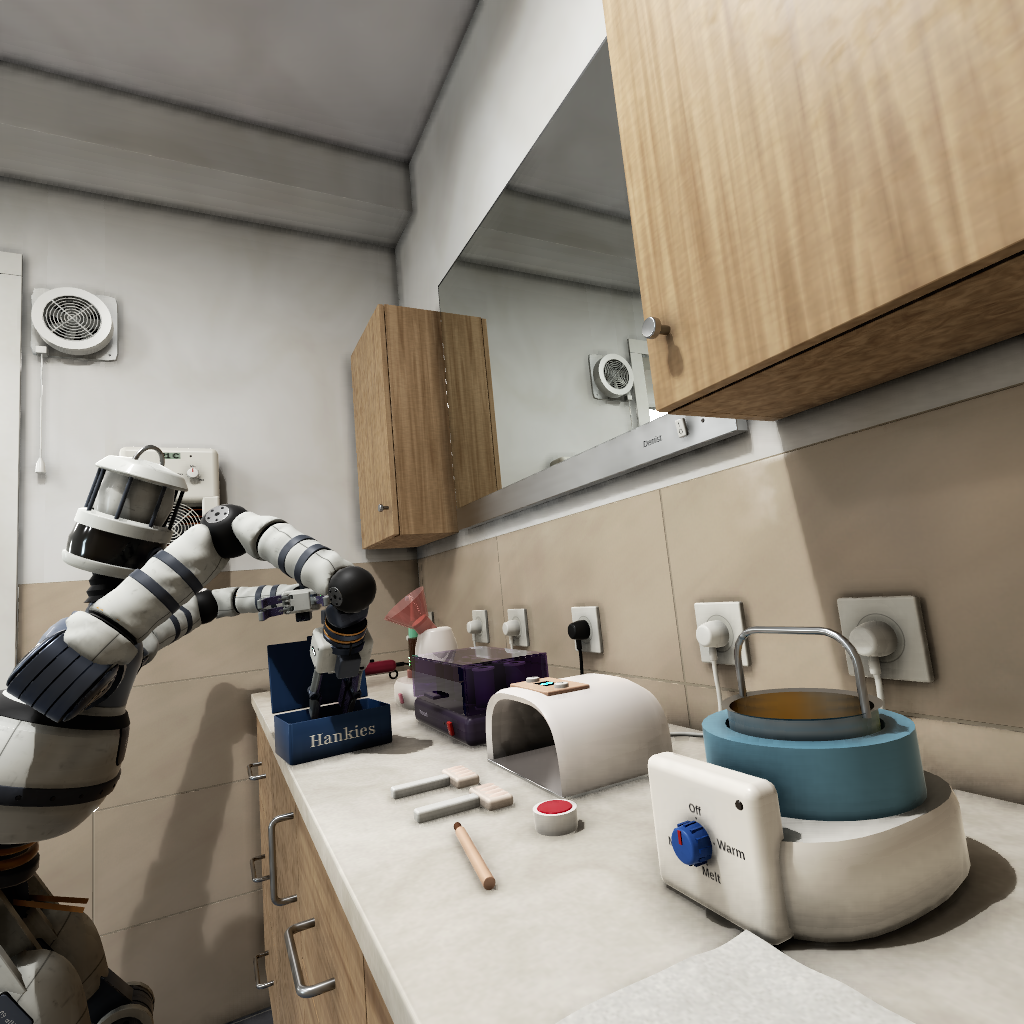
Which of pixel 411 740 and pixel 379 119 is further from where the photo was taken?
pixel 379 119

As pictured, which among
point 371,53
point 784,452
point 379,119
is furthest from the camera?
point 379,119

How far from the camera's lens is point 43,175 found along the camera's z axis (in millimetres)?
1654

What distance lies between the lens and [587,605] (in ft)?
3.61

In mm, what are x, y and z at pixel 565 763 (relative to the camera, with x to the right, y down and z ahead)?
(57, 268, 627)

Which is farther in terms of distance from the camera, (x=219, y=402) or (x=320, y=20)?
(x=219, y=402)

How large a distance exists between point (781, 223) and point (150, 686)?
1.80 metres

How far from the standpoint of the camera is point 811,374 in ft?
1.83

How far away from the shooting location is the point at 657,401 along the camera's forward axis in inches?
25.05

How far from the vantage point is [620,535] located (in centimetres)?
100.6

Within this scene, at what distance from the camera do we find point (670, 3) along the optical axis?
60.4 cm

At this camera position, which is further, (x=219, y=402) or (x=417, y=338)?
(x=219, y=402)

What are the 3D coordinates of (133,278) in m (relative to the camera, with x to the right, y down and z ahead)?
(-1.128, -0.696, 1.750)

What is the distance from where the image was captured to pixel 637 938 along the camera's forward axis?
0.37 metres

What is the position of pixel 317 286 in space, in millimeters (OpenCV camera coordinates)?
(-662, -768, 2000)

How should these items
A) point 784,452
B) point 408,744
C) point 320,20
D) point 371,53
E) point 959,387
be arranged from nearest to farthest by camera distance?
point 959,387
point 784,452
point 408,744
point 320,20
point 371,53

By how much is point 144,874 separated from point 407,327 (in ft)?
5.33

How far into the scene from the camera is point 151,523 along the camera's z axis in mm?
1013

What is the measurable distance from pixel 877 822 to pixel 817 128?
50.8 centimetres

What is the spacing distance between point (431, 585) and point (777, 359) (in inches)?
59.07

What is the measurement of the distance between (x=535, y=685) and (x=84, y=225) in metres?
1.92

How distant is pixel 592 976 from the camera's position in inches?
13.36

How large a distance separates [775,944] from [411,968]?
8.68 inches
